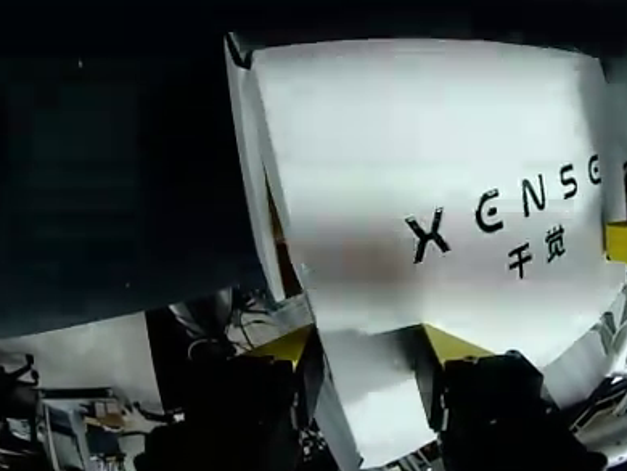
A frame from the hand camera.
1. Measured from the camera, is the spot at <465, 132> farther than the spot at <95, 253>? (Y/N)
N
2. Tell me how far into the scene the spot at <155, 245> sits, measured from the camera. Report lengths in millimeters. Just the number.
186
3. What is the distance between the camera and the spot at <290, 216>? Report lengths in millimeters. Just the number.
92
